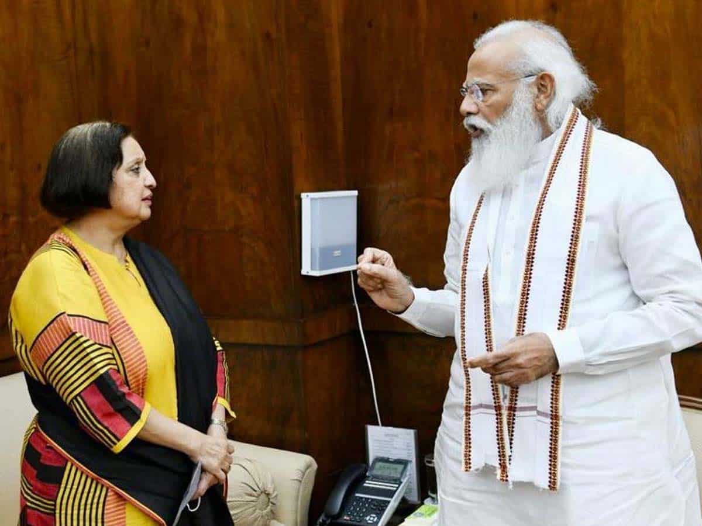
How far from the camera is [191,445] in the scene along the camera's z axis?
2250 mm

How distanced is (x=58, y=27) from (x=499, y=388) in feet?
6.48

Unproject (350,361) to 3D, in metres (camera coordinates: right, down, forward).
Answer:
(0.00, 0.35, 3.37)

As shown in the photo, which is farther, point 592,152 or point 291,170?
point 291,170

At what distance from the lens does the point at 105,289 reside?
87.5 inches

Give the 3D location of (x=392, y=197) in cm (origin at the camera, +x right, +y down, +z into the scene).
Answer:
(14, -23, 331)

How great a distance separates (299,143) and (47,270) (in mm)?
1148

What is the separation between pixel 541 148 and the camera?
2033 mm

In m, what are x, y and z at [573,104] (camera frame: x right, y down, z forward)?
(0.48, -0.34, 2.07)

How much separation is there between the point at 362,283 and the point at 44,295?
2.36 feet

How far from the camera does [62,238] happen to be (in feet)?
7.45

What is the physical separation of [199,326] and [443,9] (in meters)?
1.40

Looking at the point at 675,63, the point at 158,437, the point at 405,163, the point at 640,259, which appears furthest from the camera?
the point at 405,163

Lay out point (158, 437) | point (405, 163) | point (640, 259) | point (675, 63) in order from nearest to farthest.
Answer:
point (640, 259) < point (158, 437) < point (675, 63) < point (405, 163)

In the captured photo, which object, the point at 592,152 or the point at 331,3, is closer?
the point at 592,152

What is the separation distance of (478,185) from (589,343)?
1.56 feet

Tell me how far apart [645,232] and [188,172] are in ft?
6.03

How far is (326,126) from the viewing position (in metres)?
3.24

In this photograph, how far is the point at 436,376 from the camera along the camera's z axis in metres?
3.31

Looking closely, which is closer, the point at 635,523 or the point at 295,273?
the point at 635,523

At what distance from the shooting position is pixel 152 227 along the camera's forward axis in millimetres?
3363

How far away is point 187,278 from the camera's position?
3299 mm

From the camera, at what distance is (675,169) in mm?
2811
